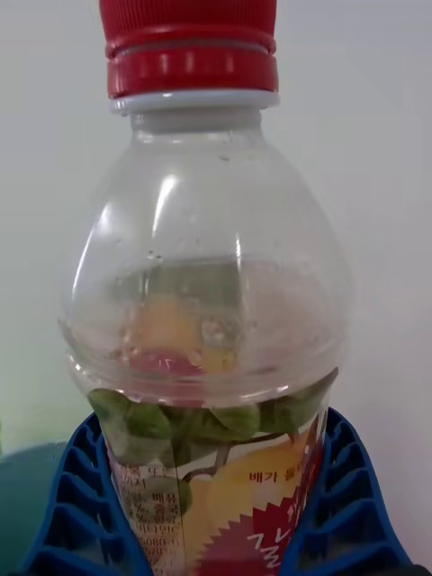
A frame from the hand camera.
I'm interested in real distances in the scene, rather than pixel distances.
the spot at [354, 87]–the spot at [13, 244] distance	0.307 m
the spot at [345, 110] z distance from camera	0.267 m
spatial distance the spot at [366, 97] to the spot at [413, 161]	0.060 m
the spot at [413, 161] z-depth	0.259 m
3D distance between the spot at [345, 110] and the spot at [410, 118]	0.048 m
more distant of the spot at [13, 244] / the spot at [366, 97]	the spot at [13, 244]
